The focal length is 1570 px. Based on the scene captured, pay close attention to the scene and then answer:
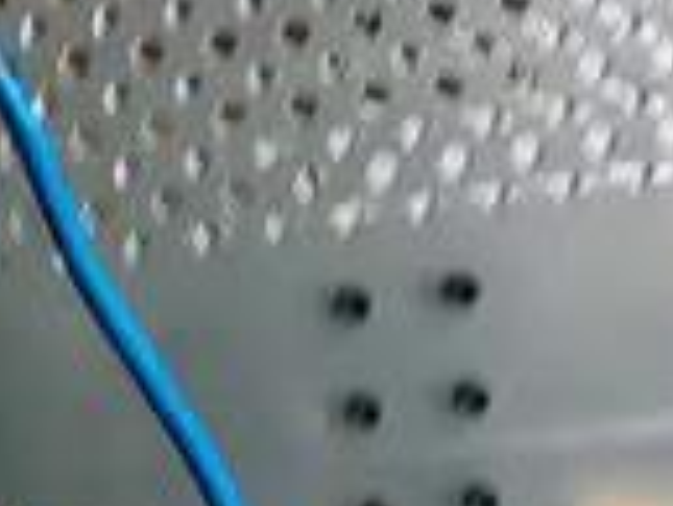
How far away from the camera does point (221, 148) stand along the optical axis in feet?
1.428

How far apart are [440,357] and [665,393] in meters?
0.064

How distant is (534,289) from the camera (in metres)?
0.441

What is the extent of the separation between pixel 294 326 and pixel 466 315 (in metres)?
0.048

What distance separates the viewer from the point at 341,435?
1.450ft

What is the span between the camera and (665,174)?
440mm

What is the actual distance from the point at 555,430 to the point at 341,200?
89 mm

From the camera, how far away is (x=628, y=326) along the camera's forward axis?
44.3cm

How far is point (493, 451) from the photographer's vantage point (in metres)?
0.444

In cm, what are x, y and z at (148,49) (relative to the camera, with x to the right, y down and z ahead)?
(-5.2, -5.5, 43.7)

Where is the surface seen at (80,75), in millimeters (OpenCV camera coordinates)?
(-70, -49, 436)

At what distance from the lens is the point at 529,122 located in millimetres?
438

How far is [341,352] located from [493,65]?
0.290 feet

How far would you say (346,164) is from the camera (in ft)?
1.433

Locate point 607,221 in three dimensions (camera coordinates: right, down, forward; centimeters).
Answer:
(7.5, -0.8, 44.1)

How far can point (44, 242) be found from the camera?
0.435 meters
